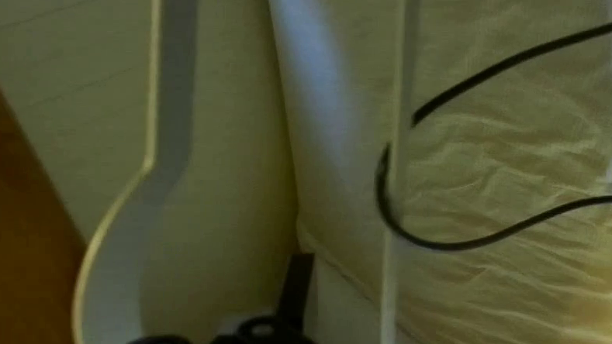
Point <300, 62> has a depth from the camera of 123.4 centimeters.
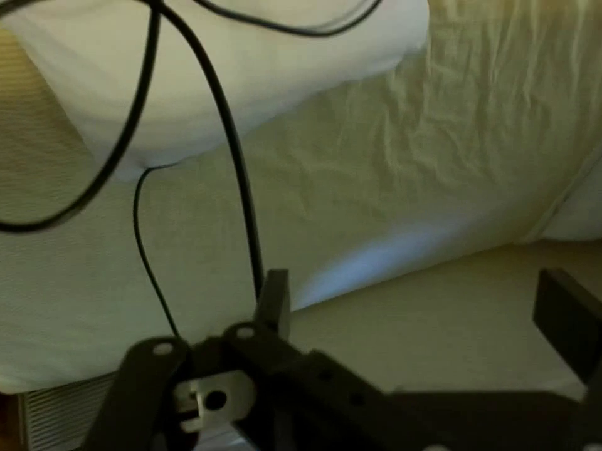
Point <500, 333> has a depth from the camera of 133.5 centimeters.
